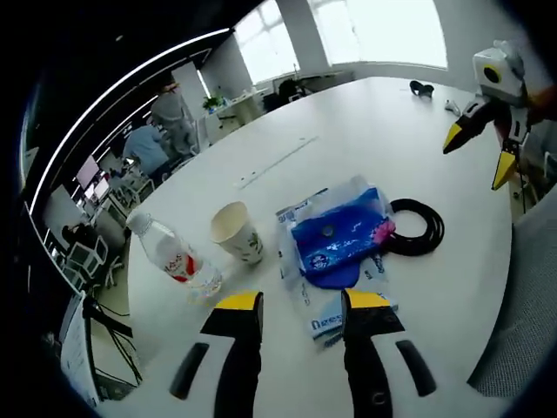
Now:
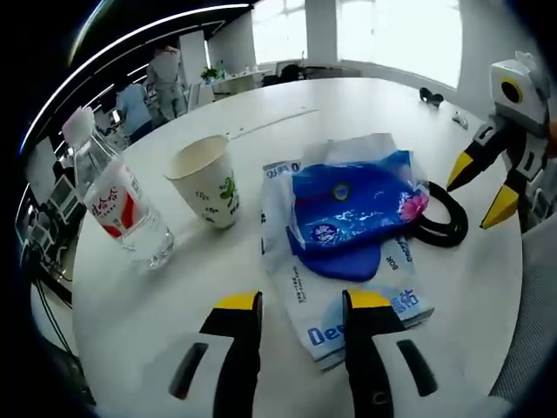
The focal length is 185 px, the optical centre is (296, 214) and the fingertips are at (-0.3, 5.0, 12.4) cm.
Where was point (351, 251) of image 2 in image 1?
[338, 270]
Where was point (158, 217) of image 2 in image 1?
[209, 263]
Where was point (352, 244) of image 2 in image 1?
[338, 265]
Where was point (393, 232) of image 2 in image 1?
[369, 253]
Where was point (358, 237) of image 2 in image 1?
[341, 261]
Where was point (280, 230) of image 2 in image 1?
[292, 261]
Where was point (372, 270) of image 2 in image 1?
[354, 281]
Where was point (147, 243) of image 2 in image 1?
[203, 280]
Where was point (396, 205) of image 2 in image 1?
[369, 232]
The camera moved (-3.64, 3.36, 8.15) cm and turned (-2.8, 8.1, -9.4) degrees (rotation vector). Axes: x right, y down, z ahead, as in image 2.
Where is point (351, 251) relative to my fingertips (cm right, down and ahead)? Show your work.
Same point in image 1: (338, 270)
Lens distortion: small
Corrected for the turn = (338, 270) rotated by (2.8, -8.1, 9.4) degrees = (302, 263)
Parallax in x = 302 - 351 = -49 px
Pixels from centre = 302 - 296 = 6 px
Depth = (focal length * move right - pixels from centre * move ahead) / parallax = (185 * (-3.64) - 6 * 8.15) / (-49) = (-673.4 - 48.9) / (-49) = -722.3 / (-49) = 14.7 cm
Right of the camera ~ 4.5 cm
Down from the camera ~ 3.1 cm
Offset = (right, down, depth) - fingertips = (4.5, 3.1, 14.7) - (-0.3, 5.0, 12.4) = (4.8, -1.9, 2.3) cm
Would closing now pinch that exact spot? no
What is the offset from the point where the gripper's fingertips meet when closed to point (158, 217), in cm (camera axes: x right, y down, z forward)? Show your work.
Same point in image 1: (209, 263)
Lens distortion: too large to triangulate
Estimated depth ~ 14.7 cm
Right of the camera ~ -13.9 cm
Down from the camera ~ 0.3 cm
Offset = (right, down, depth) - fingertips = (-13.9, 0.3, 14.7) - (-0.3, 5.0, 12.4) = (-13.6, -4.7, 2.3) cm
Would closing now pinch that exact spot? no
